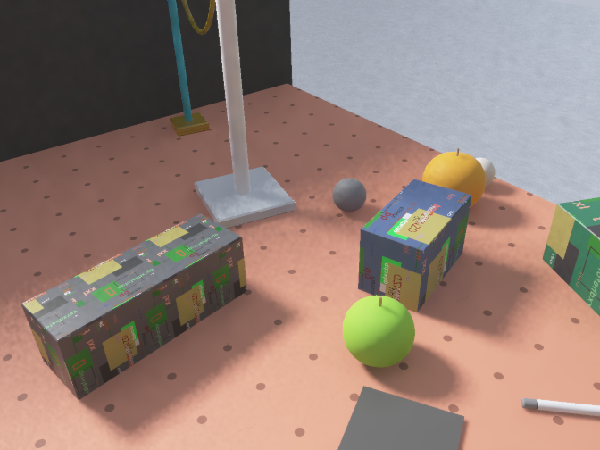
Does the ball at pixel column 349, row 195 sit beyond the 1000 millimeters mark from the camera?
Answer:
no
How much distance lies between the ball at pixel column 349, row 195 and the spot at column 432, row 369, point to point? Reply in plain English.
Answer:
That's roughly 259 millimeters.
What is the depth value of the spot at column 70, row 270? Reply in plain English.
Answer:
631 millimeters from the camera.
Along the viewing direction, how far away is the spot at column 320, row 203? Reply in plain English.
Answer:
It's roughly 741 millimeters from the lens.
Estimate how far from the lens the spot at column 432, row 369 is. Reply in plain English.
Answer:
Its depth is about 500 millimeters.
Is the spot at column 17, row 206 farther from the camera than the spot at column 168, row 302?
Answer:
yes
